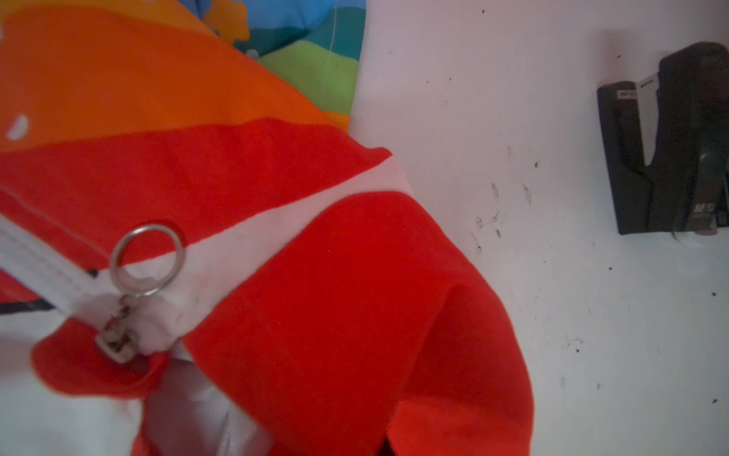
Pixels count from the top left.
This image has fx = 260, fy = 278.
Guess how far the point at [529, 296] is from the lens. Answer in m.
0.169 m
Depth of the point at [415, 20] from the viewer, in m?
0.179 m
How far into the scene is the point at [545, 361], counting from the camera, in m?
0.166 m
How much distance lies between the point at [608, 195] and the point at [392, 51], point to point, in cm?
18.1 cm
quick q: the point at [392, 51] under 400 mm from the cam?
yes
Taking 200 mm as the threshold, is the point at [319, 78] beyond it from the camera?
no
